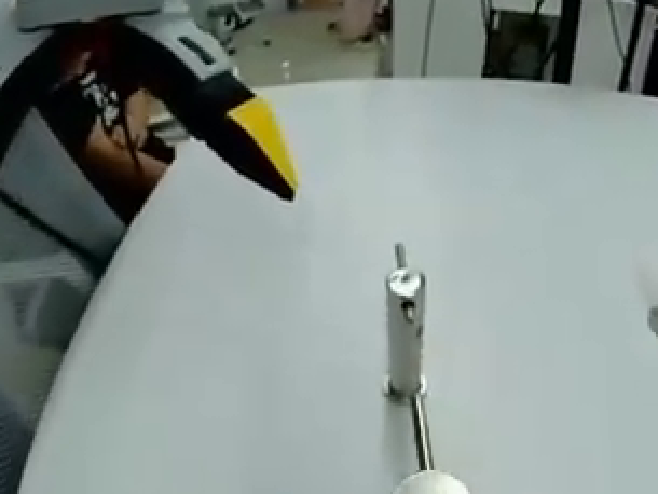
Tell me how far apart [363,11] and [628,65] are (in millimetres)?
2360

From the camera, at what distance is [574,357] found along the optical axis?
186 millimetres

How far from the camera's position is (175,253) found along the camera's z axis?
28.2 cm

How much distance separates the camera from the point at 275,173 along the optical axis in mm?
192

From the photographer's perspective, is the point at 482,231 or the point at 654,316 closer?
the point at 654,316

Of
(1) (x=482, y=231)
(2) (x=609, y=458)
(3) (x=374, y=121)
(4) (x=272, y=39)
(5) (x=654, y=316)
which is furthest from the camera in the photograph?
(4) (x=272, y=39)

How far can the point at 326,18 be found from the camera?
4.755 metres

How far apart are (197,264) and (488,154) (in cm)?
23.2

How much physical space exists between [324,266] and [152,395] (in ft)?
0.380

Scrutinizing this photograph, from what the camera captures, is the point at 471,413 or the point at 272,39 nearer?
the point at 471,413

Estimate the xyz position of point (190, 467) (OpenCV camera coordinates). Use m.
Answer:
(-0.060, 0.088, 0.168)

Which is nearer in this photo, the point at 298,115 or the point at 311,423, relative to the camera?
the point at 311,423

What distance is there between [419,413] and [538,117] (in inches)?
13.76

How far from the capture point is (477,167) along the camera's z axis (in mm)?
330

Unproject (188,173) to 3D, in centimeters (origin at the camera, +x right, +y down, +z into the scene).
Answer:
(-11.8, -6.3, 36.8)

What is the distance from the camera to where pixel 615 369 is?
0.580 feet

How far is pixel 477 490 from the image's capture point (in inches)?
5.74

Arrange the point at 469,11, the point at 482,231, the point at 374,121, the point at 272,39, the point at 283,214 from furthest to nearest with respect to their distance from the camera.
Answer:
the point at 272,39, the point at 469,11, the point at 374,121, the point at 283,214, the point at 482,231

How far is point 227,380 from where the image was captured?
20.1 centimetres

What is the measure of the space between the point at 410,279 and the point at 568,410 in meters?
0.096

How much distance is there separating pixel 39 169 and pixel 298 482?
0.833ft

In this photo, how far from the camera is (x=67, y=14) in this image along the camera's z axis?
0.552ft

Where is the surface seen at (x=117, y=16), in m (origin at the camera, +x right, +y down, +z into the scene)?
(-0.108, -0.116, 0.190)
